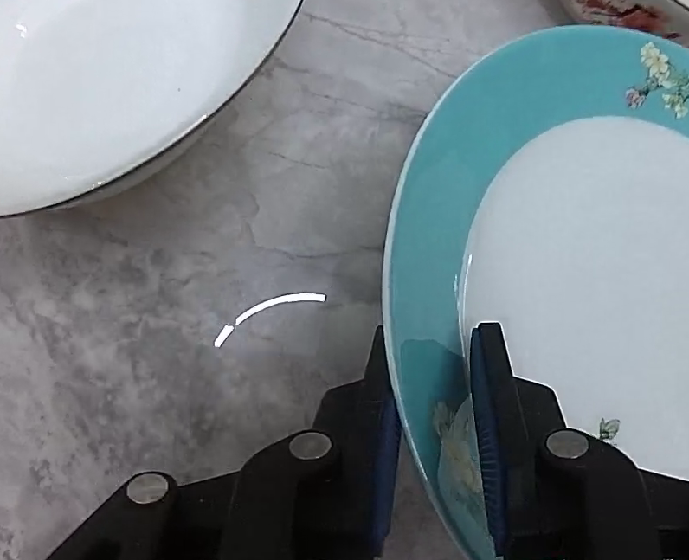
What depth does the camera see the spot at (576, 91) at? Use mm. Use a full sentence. In camera coordinates, the spot at (576, 91) has a depth of 151 mm.
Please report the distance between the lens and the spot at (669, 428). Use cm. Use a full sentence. Looking through the camera, the spot at (669, 428) is about 14.0 cm away.
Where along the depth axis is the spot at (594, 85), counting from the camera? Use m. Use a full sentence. The camera is separated from the spot at (594, 85) by 0.152 m.
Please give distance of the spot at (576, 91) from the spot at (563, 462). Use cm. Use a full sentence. The distance from the spot at (576, 91) to the spot at (563, 462) is 12.5 cm.
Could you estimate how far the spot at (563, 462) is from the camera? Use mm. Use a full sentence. Along the camera's viewing axis, the spot at (563, 462) is 73 mm out.
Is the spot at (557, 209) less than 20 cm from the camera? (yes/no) Yes
